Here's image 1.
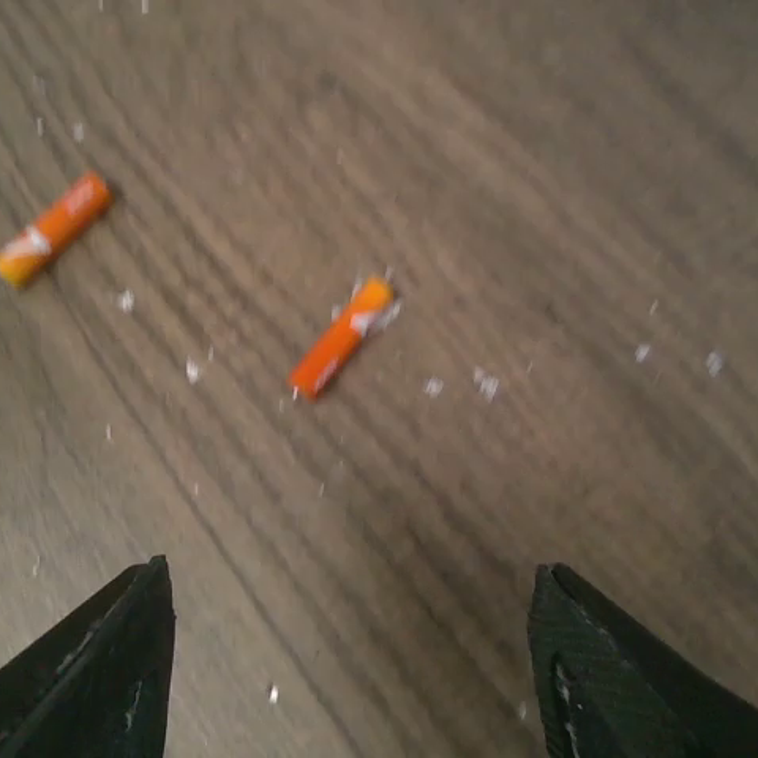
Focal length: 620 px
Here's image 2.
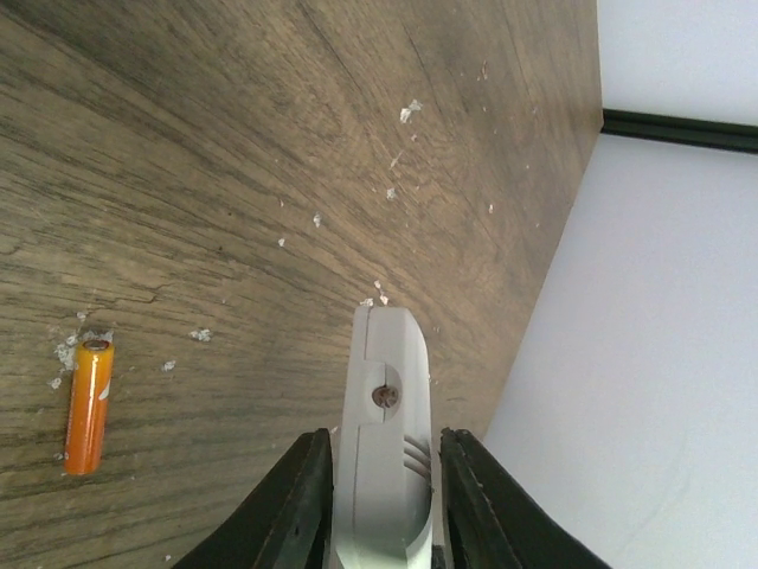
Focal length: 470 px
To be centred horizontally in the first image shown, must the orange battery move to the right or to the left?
Right.
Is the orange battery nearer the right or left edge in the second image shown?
Left.
